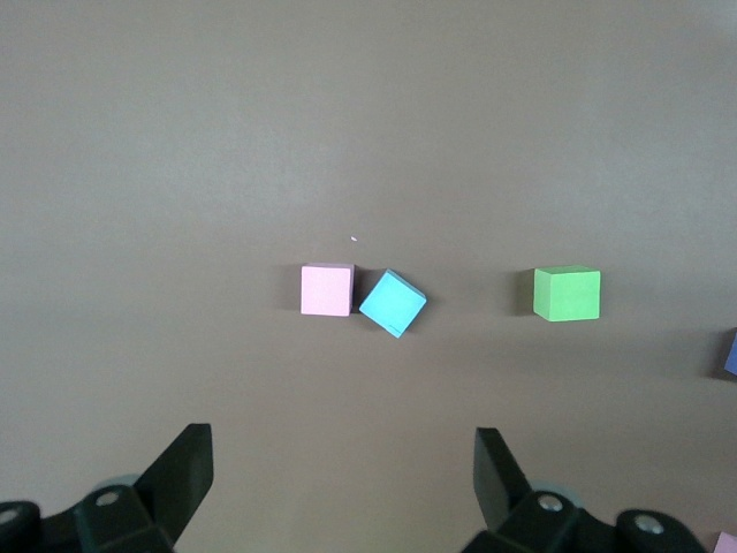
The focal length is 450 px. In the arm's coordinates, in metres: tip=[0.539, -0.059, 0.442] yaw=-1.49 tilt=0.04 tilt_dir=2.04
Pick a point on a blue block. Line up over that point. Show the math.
Blue block: at (395, 302)
Where the gripper would land: (377, 298)
Gap right in the image ~ 0.023 m
Gap up in the image ~ -0.005 m
Image right, in the arm's axes = (cos(yaw), sin(yaw)) = (cos(-1.49), sin(-1.49)) = (0.081, -0.997)
Image up, in the arm's axes = (-sin(yaw), cos(yaw)) = (0.997, 0.081)
Move = gap right * image right + gap up * image up = 0.023 * (0.081, -0.997) + (-0.005) * (0.997, 0.081) = (-0.003, -0.023) m
New position = tip + move = (0.539, -0.059) + (-0.003, -0.023) = (0.536, -0.082) m
Length of the move = sqrt((-0.003)**2 + (-0.023)**2) = 0.023 m
Lined up before the move (within 0.02 m)? 0.023 >= 0.02, so no
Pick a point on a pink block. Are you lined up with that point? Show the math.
Pink block: at (326, 281)
Where the gripper would land: (377, 298)
Gap right in the image ~ -0.061 m
Gap up in the image ~ 0.022 m
Image right, in the arm's axes = (cos(yaw), sin(yaw)) = (cos(-1.49), sin(-1.49)) = (0.081, -0.997)
Image up, in the arm's axes = (-sin(yaw), cos(yaw)) = (0.997, 0.081)
Move = gap right * image right + gap up * image up = -0.061 * (0.081, -0.997) + 0.022 * (0.997, 0.081) = (0.017, 0.063) m
New position = tip + move = (0.539, -0.059) + (0.017, 0.063) = (0.556, 0.004) m
Length of the move = sqrt(0.017**2 + 0.063**2) = 0.065 m
Lined up (within 0.02 m)? 0.065 >= 0.02, so no
